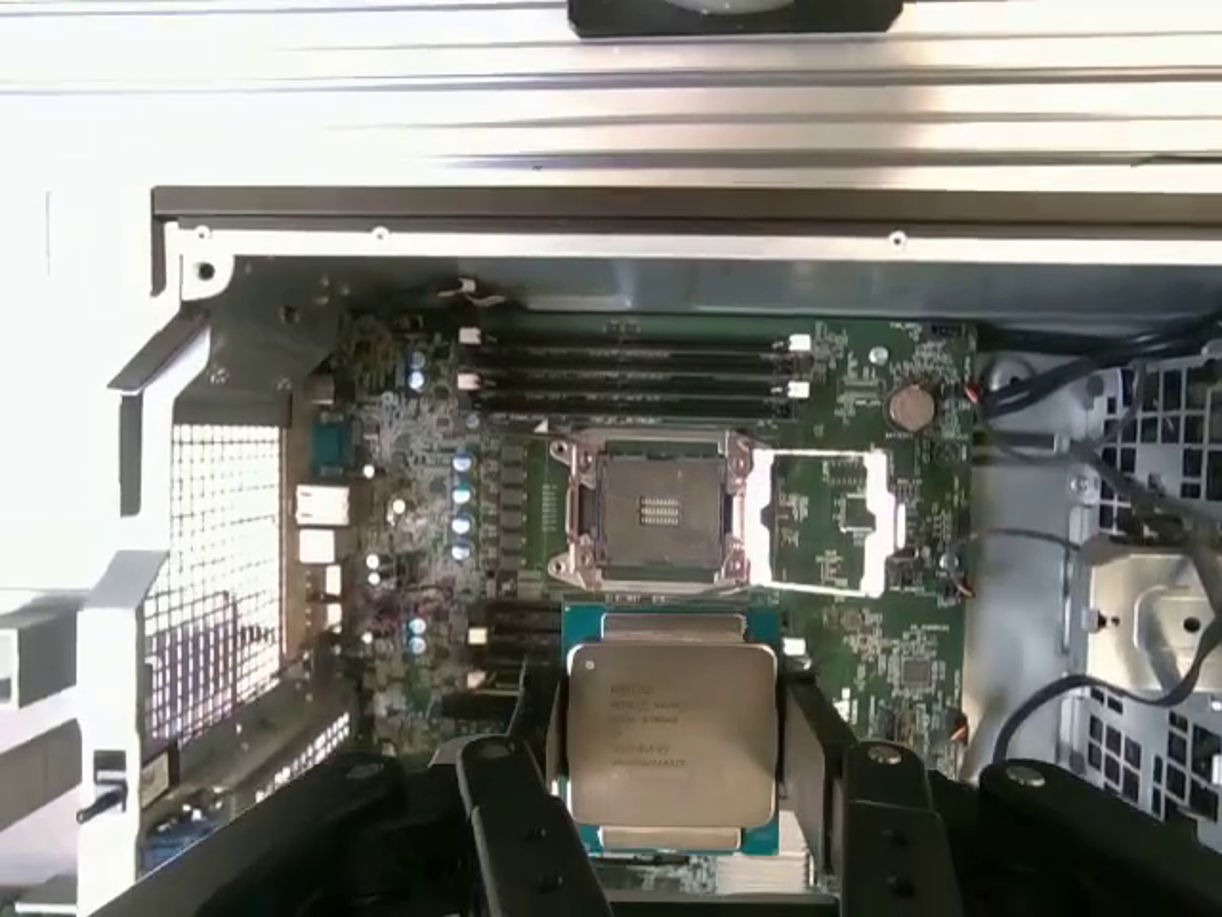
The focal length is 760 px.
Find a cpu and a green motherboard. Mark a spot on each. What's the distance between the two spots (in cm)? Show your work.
Cpu: pixel (673, 742), depth: about 15.4 cm
Green motherboard: pixel (421, 574), depth: about 35.9 cm
Gap across the image: about 10.4 cm
Depth gap = 35.9 - 15.4 = 20.5 cm
Straight-line distance = sqrt(gap across the image^2 + depth gap^2) = sqrt(10.4^2 + 20.5^2) = 23.0 cm
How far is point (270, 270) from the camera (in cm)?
23.1
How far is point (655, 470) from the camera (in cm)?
35.2
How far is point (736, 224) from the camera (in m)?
0.201
